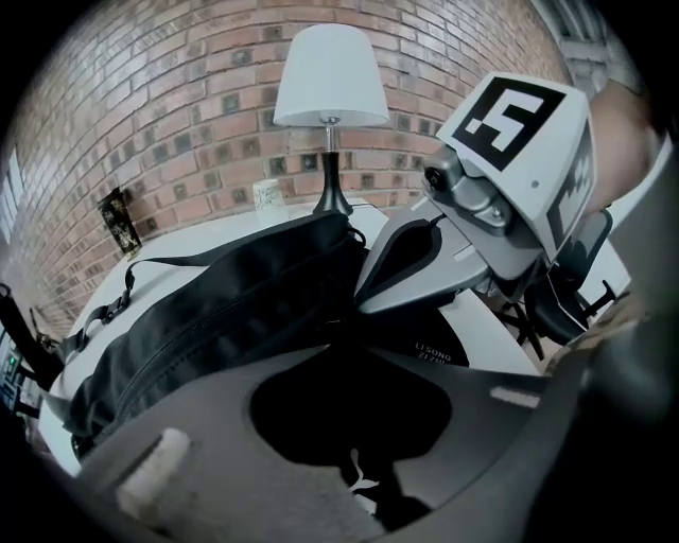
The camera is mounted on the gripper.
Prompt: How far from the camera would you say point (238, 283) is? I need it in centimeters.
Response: I'd say 9.5 cm.

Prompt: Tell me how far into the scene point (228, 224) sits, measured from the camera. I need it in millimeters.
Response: Roughly 344 mm from the viewpoint.

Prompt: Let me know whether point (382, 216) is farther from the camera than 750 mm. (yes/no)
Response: no

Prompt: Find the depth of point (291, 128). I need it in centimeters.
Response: Roughly 30.7 cm.

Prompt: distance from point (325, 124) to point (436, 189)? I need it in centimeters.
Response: The distance is about 29.6 cm.

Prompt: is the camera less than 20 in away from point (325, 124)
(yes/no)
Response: yes

